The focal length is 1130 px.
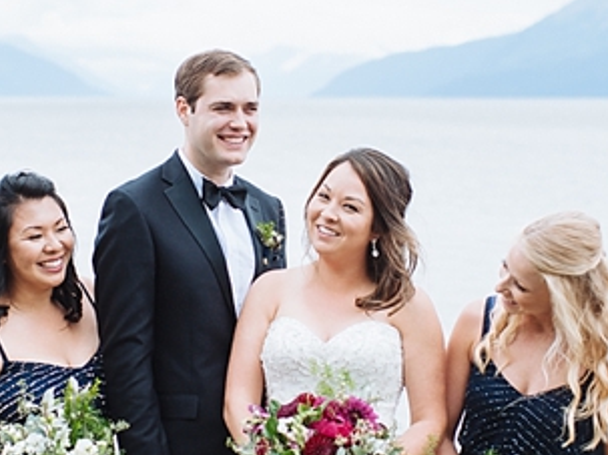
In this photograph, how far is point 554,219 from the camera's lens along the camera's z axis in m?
4.44

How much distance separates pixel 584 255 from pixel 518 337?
46 centimetres

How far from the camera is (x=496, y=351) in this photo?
456 cm

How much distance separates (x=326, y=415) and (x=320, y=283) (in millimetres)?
917

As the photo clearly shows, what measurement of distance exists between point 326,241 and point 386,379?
629 mm

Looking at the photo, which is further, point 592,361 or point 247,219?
point 247,219

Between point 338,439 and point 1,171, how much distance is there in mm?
56539

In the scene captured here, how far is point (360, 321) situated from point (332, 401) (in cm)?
70

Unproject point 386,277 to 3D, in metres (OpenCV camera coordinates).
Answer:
(0.35, 0.22, 4.86)

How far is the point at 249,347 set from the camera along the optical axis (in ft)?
15.8

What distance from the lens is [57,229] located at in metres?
4.70

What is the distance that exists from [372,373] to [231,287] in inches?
31.1

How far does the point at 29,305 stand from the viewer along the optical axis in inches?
186

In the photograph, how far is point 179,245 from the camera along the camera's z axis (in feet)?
16.3

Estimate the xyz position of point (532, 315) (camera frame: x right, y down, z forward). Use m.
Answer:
(0.91, 0.35, 4.53)

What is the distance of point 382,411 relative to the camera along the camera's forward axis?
472 centimetres

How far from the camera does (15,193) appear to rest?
4667 millimetres

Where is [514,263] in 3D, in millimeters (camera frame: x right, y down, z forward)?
(821, 141, 4431)

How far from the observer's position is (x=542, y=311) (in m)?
4.49
